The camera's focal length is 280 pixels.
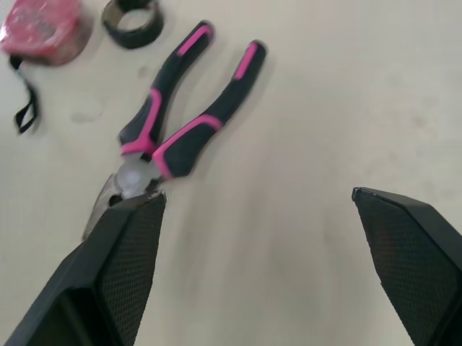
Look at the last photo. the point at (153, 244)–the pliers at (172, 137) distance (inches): 3.1
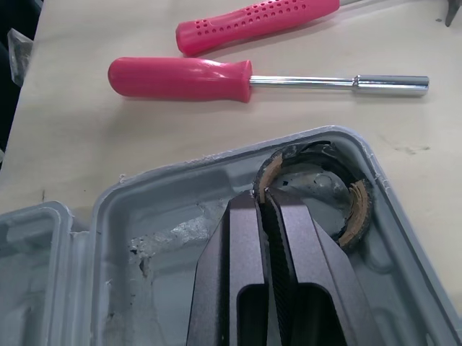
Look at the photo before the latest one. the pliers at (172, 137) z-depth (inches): 6.3
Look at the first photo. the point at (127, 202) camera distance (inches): 3.3
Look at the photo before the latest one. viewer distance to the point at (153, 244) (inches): 3.7
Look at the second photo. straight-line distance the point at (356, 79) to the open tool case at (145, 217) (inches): 5.3
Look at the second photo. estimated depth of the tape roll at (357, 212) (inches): 4.2
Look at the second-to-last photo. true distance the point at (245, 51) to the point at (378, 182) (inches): 4.5
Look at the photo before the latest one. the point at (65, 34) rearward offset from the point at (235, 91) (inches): 1.5
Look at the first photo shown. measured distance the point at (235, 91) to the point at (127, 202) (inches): 4.0
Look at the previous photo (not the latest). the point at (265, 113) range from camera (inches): 6.6
